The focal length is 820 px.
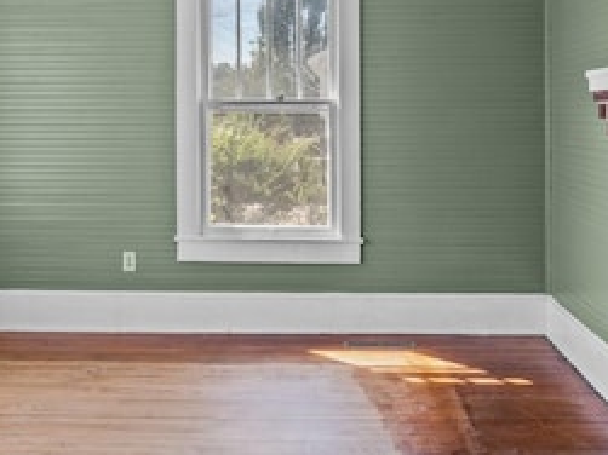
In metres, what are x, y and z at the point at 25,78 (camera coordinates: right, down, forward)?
(-1.73, -0.93, 5.04)

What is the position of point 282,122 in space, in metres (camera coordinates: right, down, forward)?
(-0.13, -0.66, 5.04)

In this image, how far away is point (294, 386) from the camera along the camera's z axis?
412 cm

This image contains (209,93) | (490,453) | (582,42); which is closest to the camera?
(490,453)

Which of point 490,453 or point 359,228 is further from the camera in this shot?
point 359,228

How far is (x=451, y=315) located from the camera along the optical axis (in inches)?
200

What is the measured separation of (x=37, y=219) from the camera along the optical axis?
5.13 metres

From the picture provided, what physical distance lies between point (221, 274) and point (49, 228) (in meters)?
1.11

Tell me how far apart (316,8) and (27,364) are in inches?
104

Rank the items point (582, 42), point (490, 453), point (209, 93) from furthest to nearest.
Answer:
point (209, 93), point (582, 42), point (490, 453)

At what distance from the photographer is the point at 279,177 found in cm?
510

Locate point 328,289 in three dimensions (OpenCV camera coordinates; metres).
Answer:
(0.15, 0.37, 5.12)

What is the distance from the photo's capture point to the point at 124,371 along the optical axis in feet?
14.3

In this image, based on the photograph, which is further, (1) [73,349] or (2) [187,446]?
(1) [73,349]

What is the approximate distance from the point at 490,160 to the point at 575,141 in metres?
0.66

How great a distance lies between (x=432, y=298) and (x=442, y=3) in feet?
5.89

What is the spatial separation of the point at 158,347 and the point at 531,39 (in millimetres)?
2863

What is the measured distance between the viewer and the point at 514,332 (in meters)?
5.04

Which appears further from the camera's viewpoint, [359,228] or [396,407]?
[359,228]

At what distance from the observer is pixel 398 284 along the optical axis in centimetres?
509

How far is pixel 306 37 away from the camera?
4975 millimetres

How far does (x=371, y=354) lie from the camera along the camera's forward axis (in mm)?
4649

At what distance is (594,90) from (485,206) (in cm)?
185
